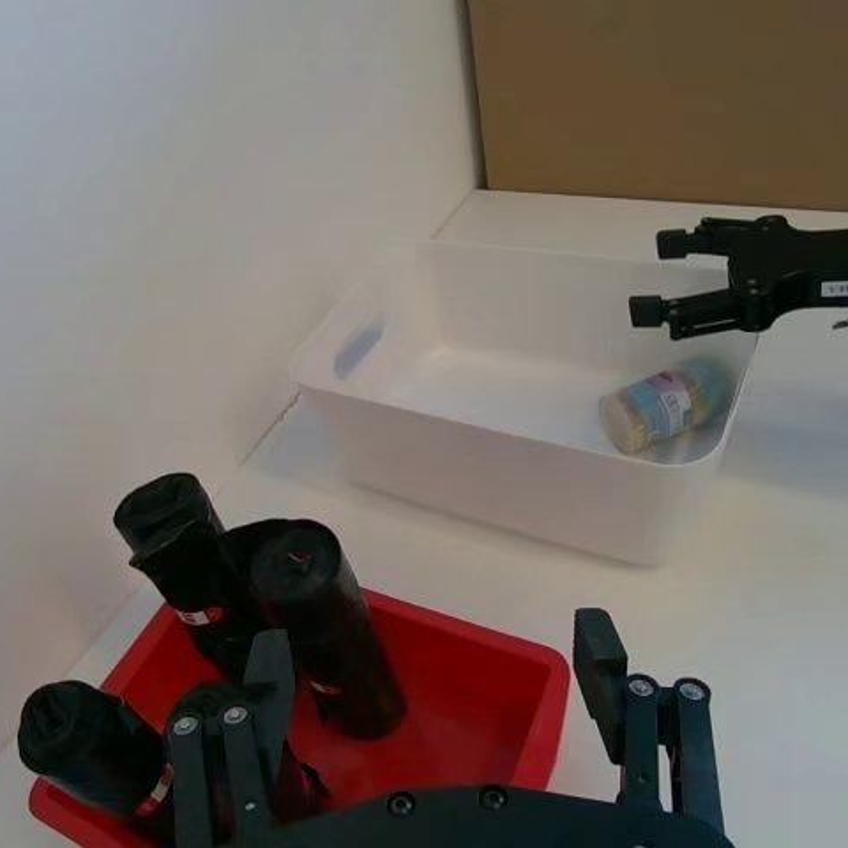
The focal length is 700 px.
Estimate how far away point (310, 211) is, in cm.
62.7
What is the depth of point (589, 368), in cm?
59.4
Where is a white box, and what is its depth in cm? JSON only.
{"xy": [458, 371], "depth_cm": 64.2}
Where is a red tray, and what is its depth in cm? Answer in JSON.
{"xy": [484, 689], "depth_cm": 39.3}
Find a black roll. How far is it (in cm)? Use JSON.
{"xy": [304, 583], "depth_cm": 30.7}
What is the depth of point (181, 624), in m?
0.423
